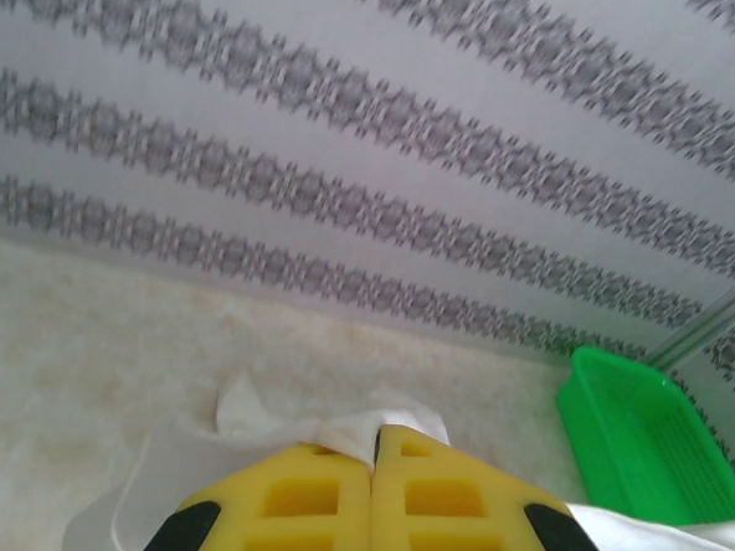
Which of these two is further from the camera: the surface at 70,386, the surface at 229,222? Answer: surface at 229,222
